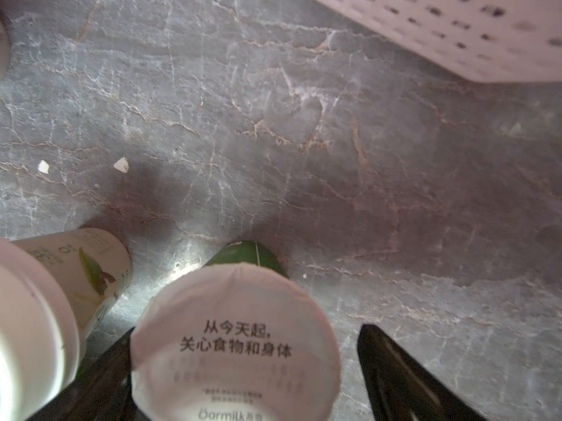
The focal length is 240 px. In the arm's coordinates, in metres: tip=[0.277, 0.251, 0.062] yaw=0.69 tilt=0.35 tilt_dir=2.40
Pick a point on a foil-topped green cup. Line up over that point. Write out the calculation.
Foil-topped green cup: at (235, 349)
Spot straight below the gripper: (251, 341)
Gap right in the image: about -0.004 m
Gap up in the image: about 0.007 m (as if seen from straight overhead; perspective puts the point's pixel below the landing spot)
Image right, in the arm's axes = (cos(yaw), sin(yaw)) = (cos(0.69), sin(0.69)) = (0.771, 0.637)
Image up, in the arm's axes = (-sin(yaw), cos(yaw)) = (-0.637, 0.771)
Move = gap right * image right + gap up * image up = -0.004 * (0.771, 0.637) + 0.007 * (-0.637, 0.771) = (-0.008, 0.003) m
Goal = tip + move = (0.277, 0.251) + (-0.008, 0.003) = (0.269, 0.254) m
Length of the move = sqrt((-0.008)^2 + 0.003^2) = 0.009 m
Lined up to begin with (within 0.02 m)? 0.009 < 0.02, so yes
